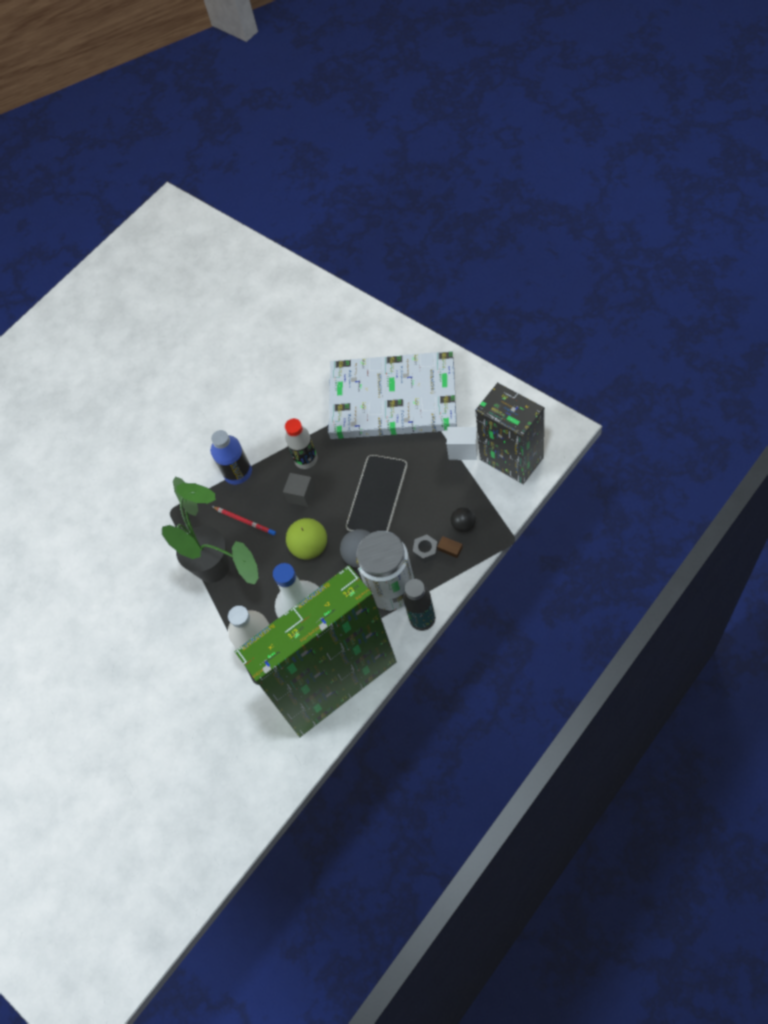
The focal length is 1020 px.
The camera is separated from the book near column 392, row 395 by 6 ft.
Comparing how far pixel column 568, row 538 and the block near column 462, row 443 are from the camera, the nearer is the block near column 462, row 443.
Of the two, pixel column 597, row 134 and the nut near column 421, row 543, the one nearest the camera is the nut near column 421, row 543.
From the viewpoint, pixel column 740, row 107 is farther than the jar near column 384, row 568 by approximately 5 ft.
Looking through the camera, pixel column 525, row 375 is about 9 ft away.
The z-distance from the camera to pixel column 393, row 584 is 5 ft.
